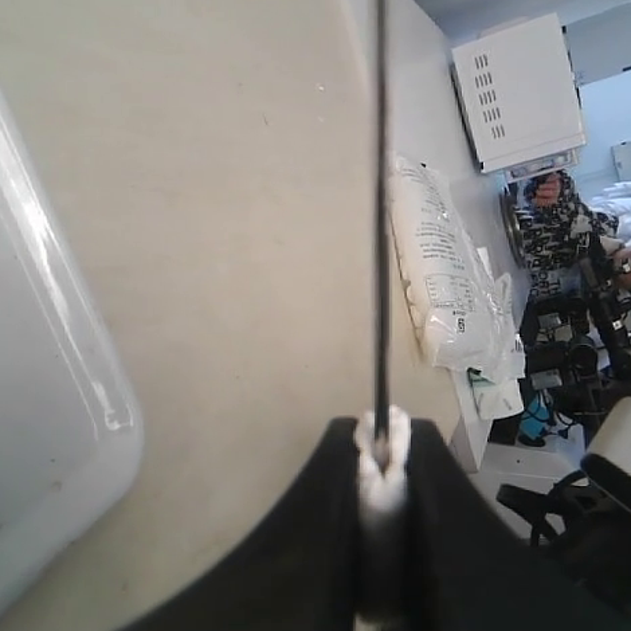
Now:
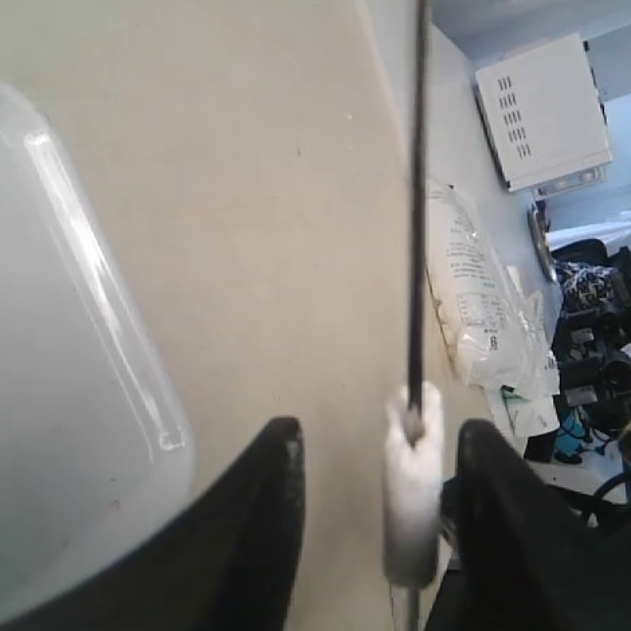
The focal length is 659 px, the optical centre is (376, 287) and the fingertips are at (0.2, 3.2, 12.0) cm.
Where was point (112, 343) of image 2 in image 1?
[55, 315]
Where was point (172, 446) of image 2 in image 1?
[119, 425]
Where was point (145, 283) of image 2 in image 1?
[95, 254]
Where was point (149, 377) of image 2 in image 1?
[96, 352]
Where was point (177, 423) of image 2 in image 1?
[125, 401]
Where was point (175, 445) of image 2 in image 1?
[122, 423]
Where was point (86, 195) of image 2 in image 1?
[31, 157]
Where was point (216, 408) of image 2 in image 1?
[170, 386]
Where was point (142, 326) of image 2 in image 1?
[90, 299]
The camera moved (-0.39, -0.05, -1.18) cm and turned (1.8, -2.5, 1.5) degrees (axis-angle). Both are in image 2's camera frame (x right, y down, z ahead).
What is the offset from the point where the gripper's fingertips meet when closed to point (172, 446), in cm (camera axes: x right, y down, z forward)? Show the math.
In image 1: (119, 425)
Lens distortion: small
Corrected for the turn = (119, 425) rotated by (-1.8, 2.5, -1.5) degrees = (154, 451)
Disparity in x = 154 - 172 = -18 px
Pixels from centre = 154 - 376 = -222 px
Depth = (focal length * move right - pixels from centre * move ahead) / disparity = (659 * (-0.39) - (-222) * (-1.18)) / (-18) = (-257.01 - 261.96) / (-18) = -518.97 / (-18) = 28.8 cm
Right of the camera = (x - centre x) * depth / focal length = (172 - 376) * 28.8 / 659 = -8.9 cm
Down from the camera = (y - centre y) * depth / focal length = (446 - 287) * 28.8 / 659 = 6.9 cm
From the fingertips = (right, down, depth) - fingertips = (-8.9, 6.9, 28.8) - (0.2, 3.2, 12.0) = (-9.1, 3.7, 16.8) cm
Between the fingers? no
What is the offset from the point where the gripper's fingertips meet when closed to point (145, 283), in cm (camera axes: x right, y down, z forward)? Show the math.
In image 1: (95, 254)
Lens distortion: small
Corrected for the turn = (95, 254) rotated by (-1.8, 2.5, -1.5) degrees = (128, 282)
Disparity in x = 128 - 145 = -17 px
Pixels from centre = 128 - 376 = -248 px
Depth = (focal length * move right - pixels from centre * move ahead) / disparity = (659 * (-0.39) - (-248) * (-1.18)) / (-17) = (-257.01 - 292.64) / (-17) = -549.65 / (-17) = 32.3 cm
Right of the camera = (x - centre x) * depth / focal length = (145 - 376) * 32.3 / 659 = -11.3 cm
Down from the camera = (y - centre y) * depth / focal length = (283 - 287) * 32.3 / 659 = -0.2 cm
From the fingertips = (right, down, depth) - fingertips = (-11.3, -0.2, 32.3) - (0.2, 3.2, 12.0) = (-11.5, -3.4, 20.3) cm
Between the fingers? no
